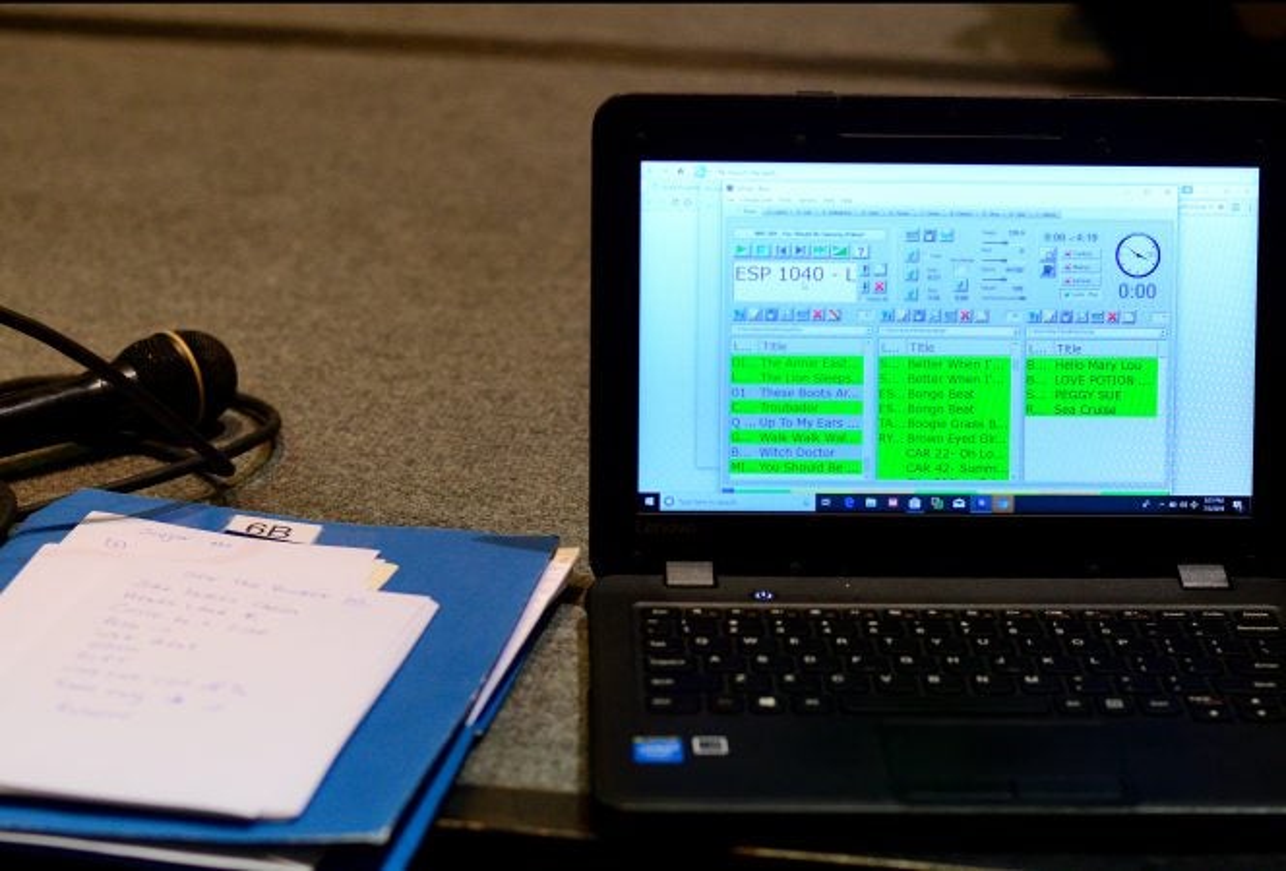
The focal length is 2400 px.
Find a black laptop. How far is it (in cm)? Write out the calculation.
Pixel: (938, 455)
Endpoints: (920, 101), (955, 810)
Span in the image = √((955 − 920)² + (810 − 101)²) = 710 px
Real span ≈ 29.8 cm
Distance from the camera = focal length × real span ÷ span in the image = 2400 × 29.8 ÷ 710 = 100.7 cm
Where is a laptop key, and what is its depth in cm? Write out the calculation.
Pixel: (944, 705)
Endpoints: (839, 703), (1048, 705)
Span in the image = √((1048 − 839)² + (705 − 703)²) = 209 px
Real span ≈ 8.1 cm
Distance from the camera = focal length × real span ÷ span in the image = 2400 × 8.1 ÷ 209 = 93.0 cm
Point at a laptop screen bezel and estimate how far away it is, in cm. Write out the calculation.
Pixel: (903, 142)
Endpoints: (595, 333), (1275, 322)
Span in the image = √((1275 − 595)² + (333 − 322)²) = 680 px
Real span ≈ 28.5 cm
Distance from the camera = focal length × real span ÷ span in the image = 2400 × 28.5 ÷ 680 = 100.6 cm
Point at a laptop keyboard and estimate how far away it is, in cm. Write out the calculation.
Pixel: (967, 662)
Endpoints: (642, 657), (1281, 662)
Span in the image = √((1281 − 642)² + (662 − 657)²) = 639 px
Real span ≈ 25.4 cm
Distance from the camera = focal length × real span ÷ span in the image = 2400 × 25.4 ÷ 639 = 95.4 cm
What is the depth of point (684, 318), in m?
1.01
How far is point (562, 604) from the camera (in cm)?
102.8
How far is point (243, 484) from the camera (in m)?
1.12
